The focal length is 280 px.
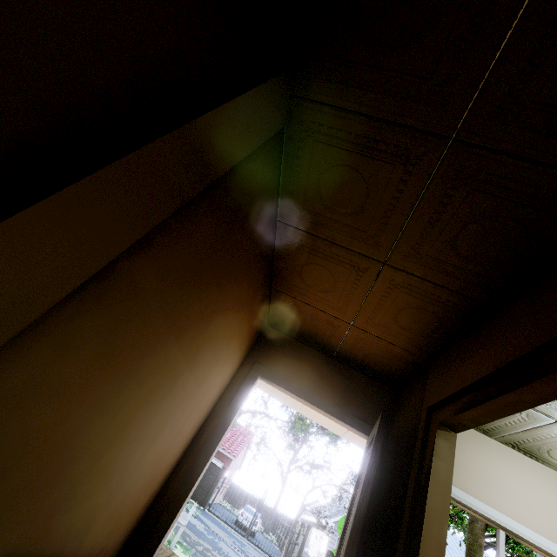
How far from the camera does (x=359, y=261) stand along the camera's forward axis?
2.38m

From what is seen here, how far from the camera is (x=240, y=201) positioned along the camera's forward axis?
1778 millimetres

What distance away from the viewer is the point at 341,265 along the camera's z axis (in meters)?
2.51

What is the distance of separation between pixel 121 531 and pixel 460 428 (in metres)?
2.81

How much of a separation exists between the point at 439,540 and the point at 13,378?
8.19ft

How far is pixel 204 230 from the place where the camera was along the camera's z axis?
155cm

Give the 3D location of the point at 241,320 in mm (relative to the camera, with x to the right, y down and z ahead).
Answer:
(-373, 425, 2807)

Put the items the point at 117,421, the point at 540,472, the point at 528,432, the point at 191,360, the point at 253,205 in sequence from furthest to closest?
the point at 540,472 > the point at 528,432 > the point at 191,360 > the point at 253,205 > the point at 117,421

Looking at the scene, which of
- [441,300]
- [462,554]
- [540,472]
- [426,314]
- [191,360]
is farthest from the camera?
[462,554]

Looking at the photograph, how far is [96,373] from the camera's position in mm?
1239

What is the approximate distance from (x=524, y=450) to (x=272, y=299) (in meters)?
3.28

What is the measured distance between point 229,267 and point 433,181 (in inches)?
56.5

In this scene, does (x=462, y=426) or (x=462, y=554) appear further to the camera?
(x=462, y=554)

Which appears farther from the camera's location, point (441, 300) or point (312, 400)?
point (312, 400)

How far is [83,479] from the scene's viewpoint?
148 cm

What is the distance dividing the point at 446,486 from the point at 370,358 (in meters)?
1.45

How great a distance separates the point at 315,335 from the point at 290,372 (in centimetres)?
57

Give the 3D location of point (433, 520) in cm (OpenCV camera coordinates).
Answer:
(103, 161, 185)

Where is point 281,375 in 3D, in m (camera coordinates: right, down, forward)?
(0.04, 1.24, 3.55)

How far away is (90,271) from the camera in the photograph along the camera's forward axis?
37.0 inches

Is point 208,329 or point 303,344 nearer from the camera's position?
point 208,329

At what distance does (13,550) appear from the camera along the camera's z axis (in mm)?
1229

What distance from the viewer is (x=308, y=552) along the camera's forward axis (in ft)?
76.5
